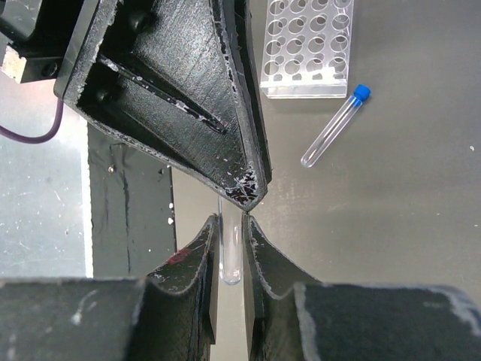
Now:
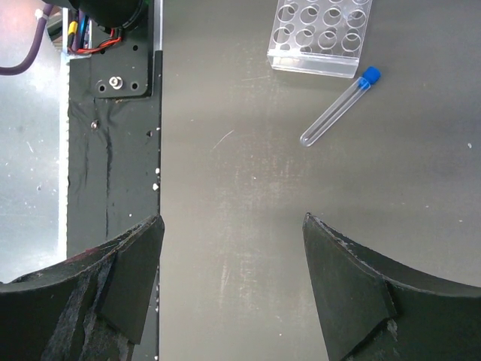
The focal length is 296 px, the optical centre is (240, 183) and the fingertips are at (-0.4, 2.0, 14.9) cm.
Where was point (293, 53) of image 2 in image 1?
[285, 83]
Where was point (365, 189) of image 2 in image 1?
[372, 203]
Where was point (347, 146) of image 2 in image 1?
[348, 163]
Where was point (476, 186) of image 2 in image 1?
out of view
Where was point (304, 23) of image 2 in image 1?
[291, 54]
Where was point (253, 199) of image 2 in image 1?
[263, 224]
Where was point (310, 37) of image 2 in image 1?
[298, 65]
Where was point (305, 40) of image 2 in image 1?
[296, 68]
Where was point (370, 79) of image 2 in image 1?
[361, 96]
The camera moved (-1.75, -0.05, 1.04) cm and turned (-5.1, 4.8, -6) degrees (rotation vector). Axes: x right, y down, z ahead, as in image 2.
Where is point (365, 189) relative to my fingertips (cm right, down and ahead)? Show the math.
In image 1: (372, 203)
Lens distortion: small
Without the rotation = (372, 203) rotated by (5.1, -4.8, 6) degrees = (342, 188)
Parallax in x = 342 - 365 = -23 px
Pixels from centre = 342 - 240 = 102 px
Depth = (focal length * move right - pixels from centre * move ahead) / parallax = (296 * (-1.75) - 102 * 1.04) / (-23) = (-518 - 106.08) / (-23) = -624.08 / (-23) = 27.1 cm
Right of the camera ≈ 11.6 cm
Down from the camera ≈ 0.6 cm
Offset = (right, down, depth) - fingertips = (11.6, 0.6, 27.1) - (-0.4, 2.0, 14.9) = (12.0, -1.4, 12.2) cm
Between the fingers? no
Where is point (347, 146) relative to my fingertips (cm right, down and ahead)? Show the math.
In image 1: (348, 163)
Lens distortion: small
Without the rotation = (348, 163) rotated by (5.1, -4.8, 6) degrees = (324, 147)
Parallax in x = 324 - 347 = -23 px
Pixels from centre = 324 - 240 = 84 px
Depth = (focal length * move right - pixels from centre * move ahead) / parallax = (296 * (-1.75) - 84 * 1.04) / (-23) = (-518 - 87.36) / (-23) = -605.36 / (-23) = 26.3 cm
Right of the camera = (x - centre x) * depth / focal length = (347 - 240) * 26.3 / 296 = 9.5 cm
Down from the camera = (y - centre y) * depth / focal length = (146 - 183) * 26.3 / 296 = -3.3 cm
Offset = (right, down, depth) - fingertips = (9.5, -3.3, 26.3) - (-0.4, 2.0, 14.9) = (9.9, -5.3, 11.4) cm
Between the fingers? no
